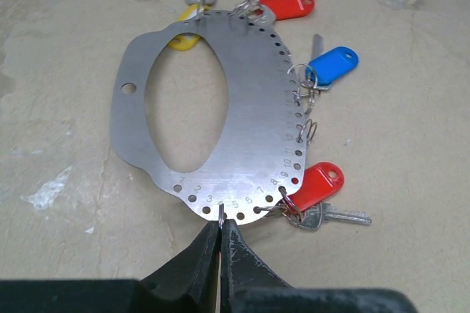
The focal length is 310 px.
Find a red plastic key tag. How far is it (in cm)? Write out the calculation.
Location: (323, 176)
Edges: (307, 169), (324, 199)
Apparent span = sqrt((324 - 307)^2 + (199 - 169)^2) = 34 px
Real span ≈ 2.1 cm
Depth = focal length * real span / apparent span = 310 * 2.1 / 34 = 19.1 cm
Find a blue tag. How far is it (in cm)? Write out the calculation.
Location: (335, 63)
Edges: (326, 52), (341, 76)
Apparent span = sqrt((341 - 326)^2 + (76 - 52)^2) = 28 px
Real span ≈ 2.2 cm
Depth = focal length * real span / apparent span = 310 * 2.2 / 28 = 24.4 cm
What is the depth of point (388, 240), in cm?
18.9
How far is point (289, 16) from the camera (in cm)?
24.1
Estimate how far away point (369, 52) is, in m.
0.24
